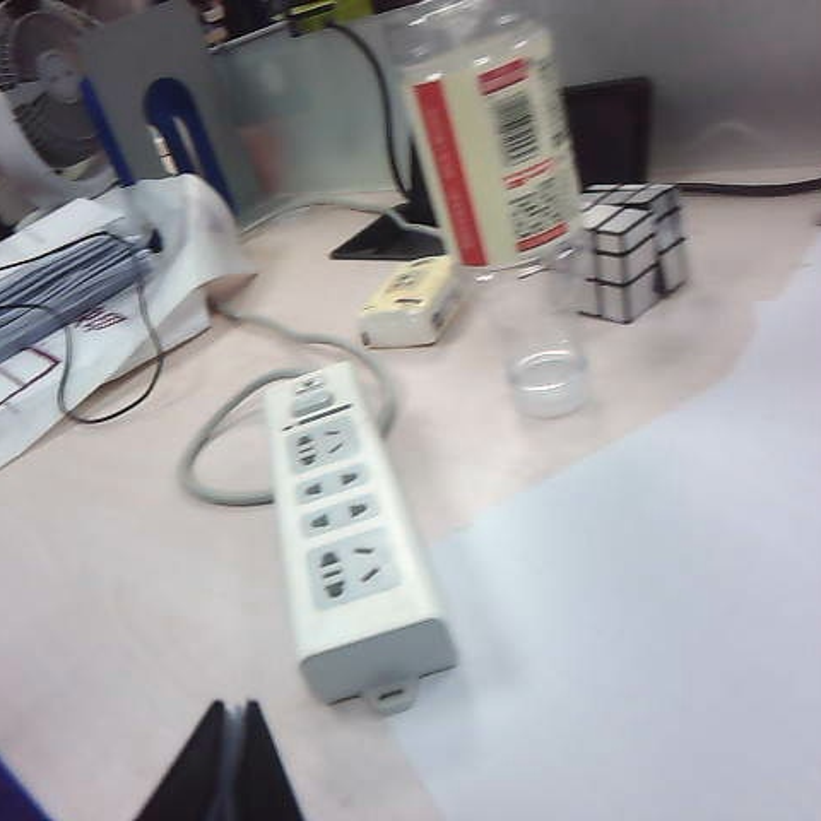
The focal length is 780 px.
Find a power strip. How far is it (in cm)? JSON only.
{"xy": [370, 625], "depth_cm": 27.7}
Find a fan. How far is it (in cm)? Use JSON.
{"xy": [5, 76], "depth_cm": 91.4}
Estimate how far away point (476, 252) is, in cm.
35.0
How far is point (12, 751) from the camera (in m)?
0.34
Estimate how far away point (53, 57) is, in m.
0.96
